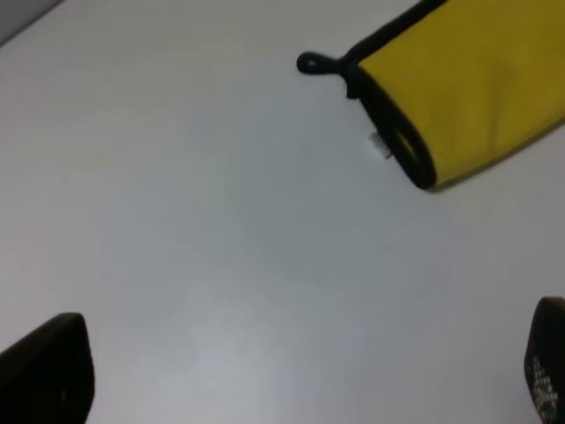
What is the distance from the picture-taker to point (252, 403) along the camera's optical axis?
352 mm

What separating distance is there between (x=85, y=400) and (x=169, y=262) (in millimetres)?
275

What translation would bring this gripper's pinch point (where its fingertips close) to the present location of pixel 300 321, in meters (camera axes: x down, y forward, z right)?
(0.043, 0.241, 0.006)

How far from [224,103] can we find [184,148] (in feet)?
0.160

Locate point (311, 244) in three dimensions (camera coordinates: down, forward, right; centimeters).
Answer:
(2.1, 38.0, 1.7)

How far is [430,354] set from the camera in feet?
1.135

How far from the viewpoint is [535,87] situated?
1.228ft

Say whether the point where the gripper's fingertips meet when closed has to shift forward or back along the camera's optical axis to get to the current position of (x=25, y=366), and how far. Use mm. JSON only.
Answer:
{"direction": "back", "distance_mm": 27}

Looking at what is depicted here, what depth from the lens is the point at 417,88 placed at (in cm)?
39.0

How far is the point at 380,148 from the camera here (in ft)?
1.292

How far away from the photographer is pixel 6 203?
43.5 cm

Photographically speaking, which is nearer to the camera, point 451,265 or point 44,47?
point 451,265

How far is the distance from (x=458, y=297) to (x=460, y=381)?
0.053 metres

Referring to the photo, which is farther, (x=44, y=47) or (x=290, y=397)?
(x=44, y=47)

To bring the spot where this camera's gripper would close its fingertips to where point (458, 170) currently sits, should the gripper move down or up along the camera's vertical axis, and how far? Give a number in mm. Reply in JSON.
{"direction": "up", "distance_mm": 61}

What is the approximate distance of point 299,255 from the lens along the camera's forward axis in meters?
0.379

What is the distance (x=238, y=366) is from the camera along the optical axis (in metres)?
0.361

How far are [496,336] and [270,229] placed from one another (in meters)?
0.166

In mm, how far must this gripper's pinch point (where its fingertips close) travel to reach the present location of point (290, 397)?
243

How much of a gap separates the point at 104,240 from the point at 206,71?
16.2 centimetres

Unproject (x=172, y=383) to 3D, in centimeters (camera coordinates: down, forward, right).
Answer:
(11.4, 36.4, -7.7)

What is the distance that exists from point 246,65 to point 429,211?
0.191 m

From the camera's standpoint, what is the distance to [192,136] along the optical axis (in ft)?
1.393

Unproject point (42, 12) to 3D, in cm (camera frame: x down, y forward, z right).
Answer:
(-19.4, 51.9, -23.5)

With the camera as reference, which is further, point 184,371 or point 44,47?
point 44,47
